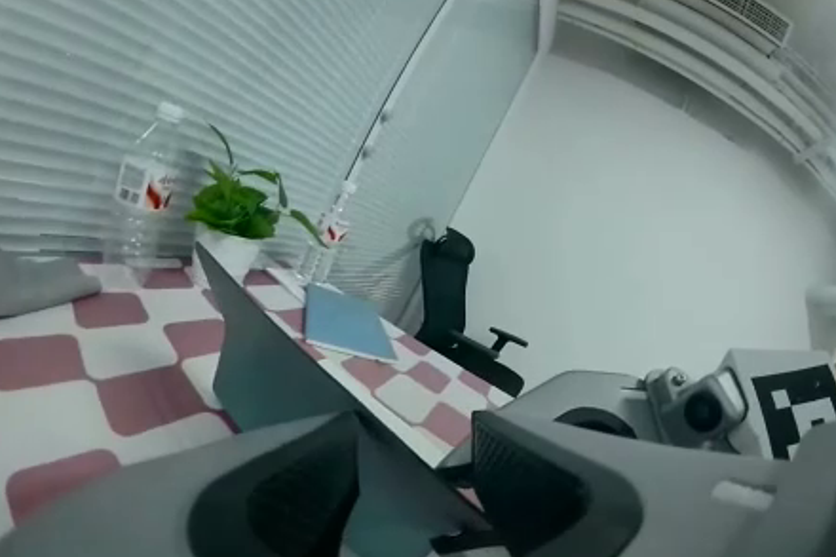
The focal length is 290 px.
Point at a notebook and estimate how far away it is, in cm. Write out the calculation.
Position in the image: (346, 326)
Endpoints: (306, 312), (385, 332)
Apparent size = √((385 - 306)² + (332 - 312)²) = 81 px
True size ≈ 14.6 cm
Distance from the camera = focal length × true size / apparent size = 290 × 14.6 / 81 = 52.3 cm
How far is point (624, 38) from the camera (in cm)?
133.1
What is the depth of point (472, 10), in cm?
74.9
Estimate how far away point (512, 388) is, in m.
1.386
